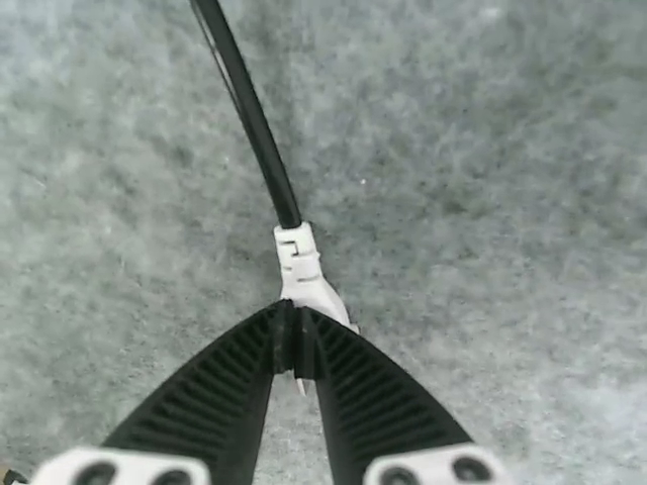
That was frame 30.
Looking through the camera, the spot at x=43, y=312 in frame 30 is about 14.4 cm away.
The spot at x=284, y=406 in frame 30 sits 15.3 cm from the camera.
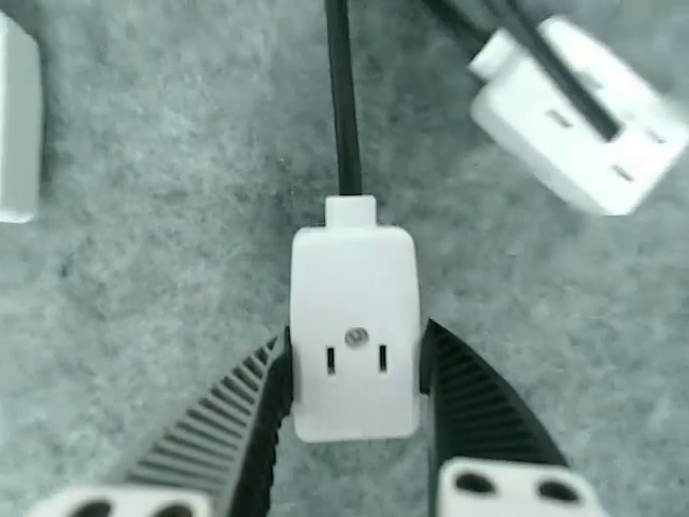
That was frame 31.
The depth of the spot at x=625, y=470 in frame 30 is 14.9 cm.
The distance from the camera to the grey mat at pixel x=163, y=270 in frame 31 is 14.0 cm.
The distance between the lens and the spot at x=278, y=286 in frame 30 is 12.8 cm.
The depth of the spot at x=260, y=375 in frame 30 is 10.3 cm.
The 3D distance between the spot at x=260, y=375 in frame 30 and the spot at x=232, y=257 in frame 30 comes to 3.6 cm.
